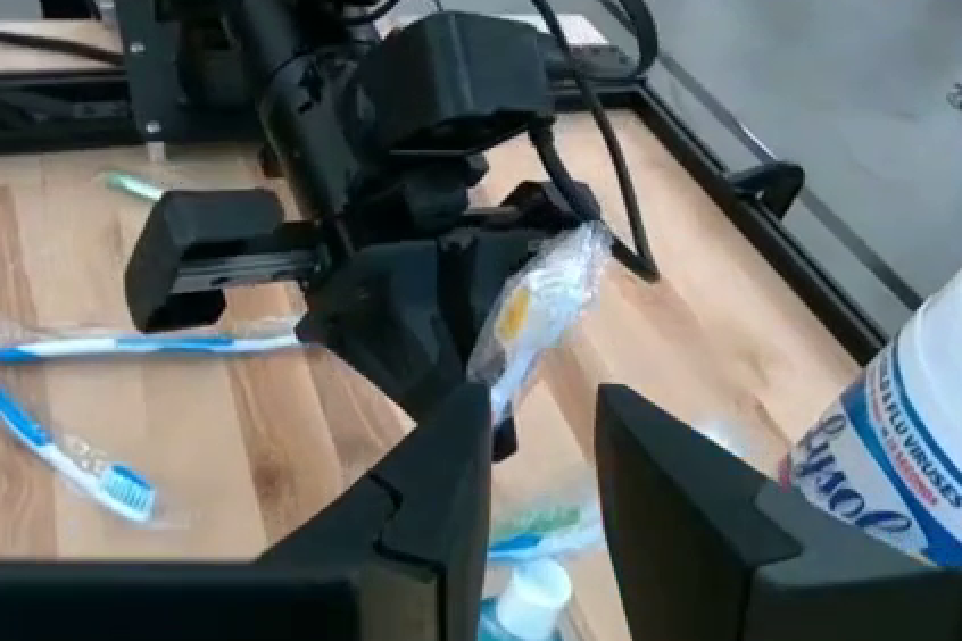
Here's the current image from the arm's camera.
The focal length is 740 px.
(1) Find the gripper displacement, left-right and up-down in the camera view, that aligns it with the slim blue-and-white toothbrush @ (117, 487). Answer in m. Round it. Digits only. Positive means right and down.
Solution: [-0.17, 0.15]
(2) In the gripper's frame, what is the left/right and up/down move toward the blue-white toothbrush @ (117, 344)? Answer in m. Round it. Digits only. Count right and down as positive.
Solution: [-0.20, 0.11]
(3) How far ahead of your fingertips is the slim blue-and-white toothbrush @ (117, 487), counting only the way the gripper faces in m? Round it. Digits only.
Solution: 0.19
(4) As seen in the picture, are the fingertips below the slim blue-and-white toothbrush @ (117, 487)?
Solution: no
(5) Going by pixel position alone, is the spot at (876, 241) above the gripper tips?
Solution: yes
